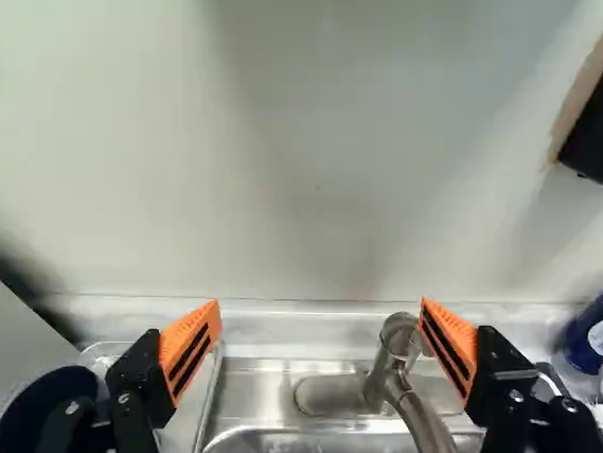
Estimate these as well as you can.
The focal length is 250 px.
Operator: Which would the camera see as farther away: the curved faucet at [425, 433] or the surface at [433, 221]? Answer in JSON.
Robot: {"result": "surface at [433, 221]"}
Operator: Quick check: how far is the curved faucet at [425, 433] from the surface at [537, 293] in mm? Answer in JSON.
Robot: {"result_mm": 344}
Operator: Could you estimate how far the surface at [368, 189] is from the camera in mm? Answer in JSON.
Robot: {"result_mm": 288}
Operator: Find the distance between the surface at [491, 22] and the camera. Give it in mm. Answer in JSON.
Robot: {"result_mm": 198}
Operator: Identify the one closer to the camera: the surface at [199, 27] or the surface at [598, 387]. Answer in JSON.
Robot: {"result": "surface at [199, 27]"}
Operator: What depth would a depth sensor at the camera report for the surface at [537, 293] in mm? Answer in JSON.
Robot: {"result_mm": 375}
